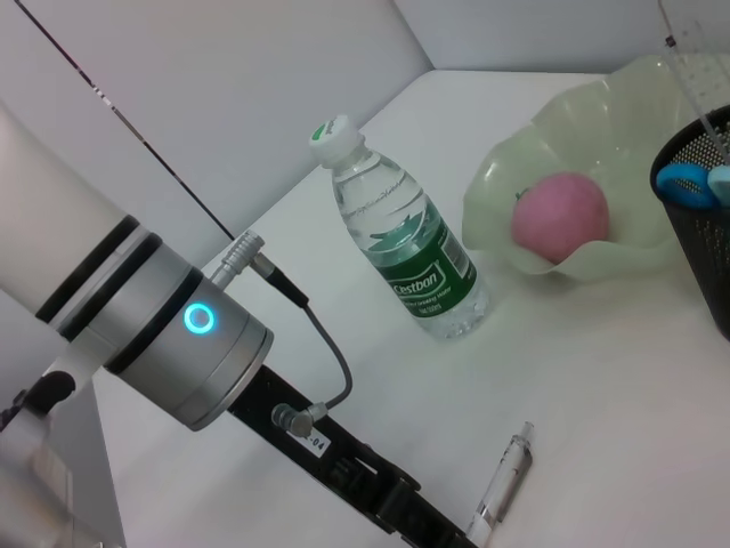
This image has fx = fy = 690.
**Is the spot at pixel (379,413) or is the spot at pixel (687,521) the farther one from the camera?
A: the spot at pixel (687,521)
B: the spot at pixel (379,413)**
B: the spot at pixel (379,413)

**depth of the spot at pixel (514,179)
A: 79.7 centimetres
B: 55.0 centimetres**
B: 55.0 centimetres

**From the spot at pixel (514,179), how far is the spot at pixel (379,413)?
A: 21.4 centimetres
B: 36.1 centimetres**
A: 21.4 centimetres

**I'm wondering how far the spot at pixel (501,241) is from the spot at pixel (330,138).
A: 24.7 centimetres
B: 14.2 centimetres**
B: 14.2 centimetres

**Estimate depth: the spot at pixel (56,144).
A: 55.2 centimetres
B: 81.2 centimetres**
B: 81.2 centimetres

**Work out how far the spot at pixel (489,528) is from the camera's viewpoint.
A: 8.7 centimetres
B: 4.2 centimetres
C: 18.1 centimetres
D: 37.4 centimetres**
D: 37.4 centimetres

